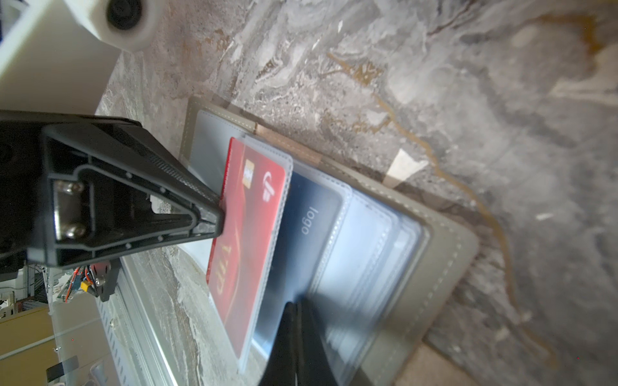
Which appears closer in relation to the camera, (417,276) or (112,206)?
(417,276)

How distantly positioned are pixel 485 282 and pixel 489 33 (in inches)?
2.72

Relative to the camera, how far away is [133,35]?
10.7cm

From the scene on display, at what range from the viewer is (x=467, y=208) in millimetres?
67

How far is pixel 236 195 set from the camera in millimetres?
107

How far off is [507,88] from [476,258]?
0.155 feet

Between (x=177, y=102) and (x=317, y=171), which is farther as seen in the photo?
(x=177, y=102)

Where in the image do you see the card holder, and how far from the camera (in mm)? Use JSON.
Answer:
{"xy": [444, 254], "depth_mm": 65}

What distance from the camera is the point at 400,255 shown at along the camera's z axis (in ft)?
0.227

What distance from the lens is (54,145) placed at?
9.2 cm

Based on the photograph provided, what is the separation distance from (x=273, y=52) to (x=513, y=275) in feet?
0.411

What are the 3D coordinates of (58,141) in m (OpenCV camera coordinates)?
(-0.102, -0.019, 0.092)

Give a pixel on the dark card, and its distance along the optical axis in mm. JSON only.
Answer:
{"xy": [311, 254], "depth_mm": 87}

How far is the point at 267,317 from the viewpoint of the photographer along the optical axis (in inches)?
4.01

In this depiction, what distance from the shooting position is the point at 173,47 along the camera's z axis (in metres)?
0.169

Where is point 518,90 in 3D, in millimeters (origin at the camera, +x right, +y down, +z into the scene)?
(62, -26, 60)

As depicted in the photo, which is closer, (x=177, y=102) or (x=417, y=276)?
(x=417, y=276)

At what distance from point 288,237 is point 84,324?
0.499 m

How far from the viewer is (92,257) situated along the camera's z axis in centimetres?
10.8
